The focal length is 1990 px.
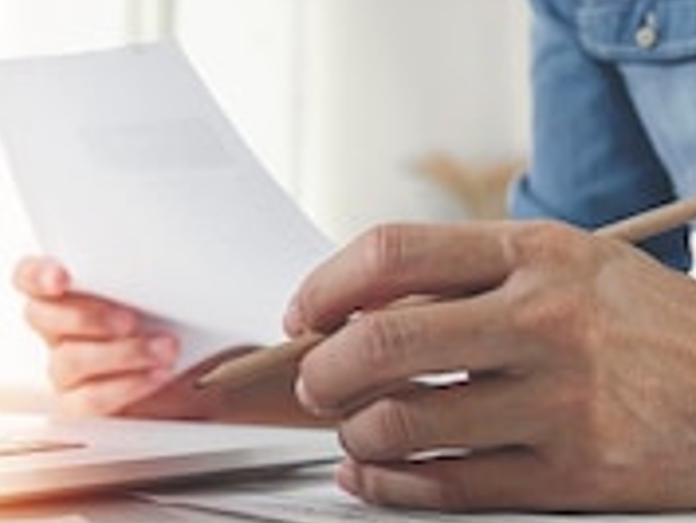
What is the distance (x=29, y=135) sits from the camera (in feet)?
3.10

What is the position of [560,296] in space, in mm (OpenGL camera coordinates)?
(67, -11, -636)

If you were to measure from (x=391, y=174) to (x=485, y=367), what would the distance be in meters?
3.95

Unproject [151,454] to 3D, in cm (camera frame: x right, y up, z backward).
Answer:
(-7, -7, -69)

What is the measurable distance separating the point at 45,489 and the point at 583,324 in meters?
0.18

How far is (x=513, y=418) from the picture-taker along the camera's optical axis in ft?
2.07

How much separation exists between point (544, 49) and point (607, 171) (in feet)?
0.32

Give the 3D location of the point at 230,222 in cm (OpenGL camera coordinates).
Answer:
(-5, 2, -89)

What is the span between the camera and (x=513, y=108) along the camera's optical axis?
461 centimetres

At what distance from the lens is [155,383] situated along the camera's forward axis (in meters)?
1.07

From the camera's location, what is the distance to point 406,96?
4609mm

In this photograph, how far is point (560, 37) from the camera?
1.38 metres

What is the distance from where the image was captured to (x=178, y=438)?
0.84 meters

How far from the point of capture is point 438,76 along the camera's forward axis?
182 inches

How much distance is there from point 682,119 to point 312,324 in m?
0.63

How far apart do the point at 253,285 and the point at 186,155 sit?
0.08 meters

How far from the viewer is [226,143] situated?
0.86 meters
